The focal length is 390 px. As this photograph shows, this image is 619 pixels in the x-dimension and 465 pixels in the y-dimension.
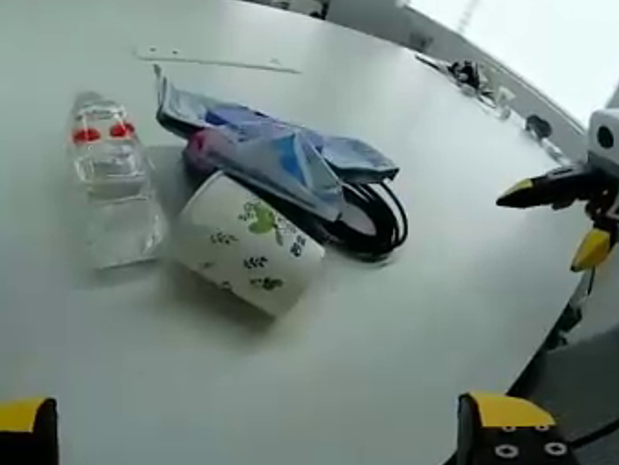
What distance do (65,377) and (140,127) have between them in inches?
10.20

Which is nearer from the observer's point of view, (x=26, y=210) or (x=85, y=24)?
(x=26, y=210)

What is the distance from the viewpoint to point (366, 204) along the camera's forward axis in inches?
15.29

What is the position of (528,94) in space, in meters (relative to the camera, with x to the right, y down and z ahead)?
(1.419, -0.857, 2.077)

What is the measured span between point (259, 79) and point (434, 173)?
0.971 feet

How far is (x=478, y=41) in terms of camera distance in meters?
2.276

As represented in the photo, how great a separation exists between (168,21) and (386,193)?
551 millimetres

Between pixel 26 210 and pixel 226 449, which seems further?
pixel 26 210

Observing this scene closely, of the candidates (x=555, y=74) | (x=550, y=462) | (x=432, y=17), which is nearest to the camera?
(x=550, y=462)

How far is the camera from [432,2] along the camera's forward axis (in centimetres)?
244.4

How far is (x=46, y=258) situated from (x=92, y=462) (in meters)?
0.132

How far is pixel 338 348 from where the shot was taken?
0.253 m

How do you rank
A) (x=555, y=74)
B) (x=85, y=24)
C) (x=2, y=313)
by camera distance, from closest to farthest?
(x=2, y=313), (x=85, y=24), (x=555, y=74)

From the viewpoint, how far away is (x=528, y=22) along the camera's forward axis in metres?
1.974

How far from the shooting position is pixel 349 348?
0.256 m

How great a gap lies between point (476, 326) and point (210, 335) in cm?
24.5

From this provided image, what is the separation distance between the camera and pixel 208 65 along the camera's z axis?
52.7 cm

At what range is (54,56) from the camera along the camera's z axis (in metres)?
0.393

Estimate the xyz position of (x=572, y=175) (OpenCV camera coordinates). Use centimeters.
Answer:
(29.4, -6.1, 35.4)

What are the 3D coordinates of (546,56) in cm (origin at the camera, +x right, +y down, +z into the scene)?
(155.2, -109.7, 194.8)

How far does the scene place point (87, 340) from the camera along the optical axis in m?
0.181

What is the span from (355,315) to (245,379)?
10.3 centimetres
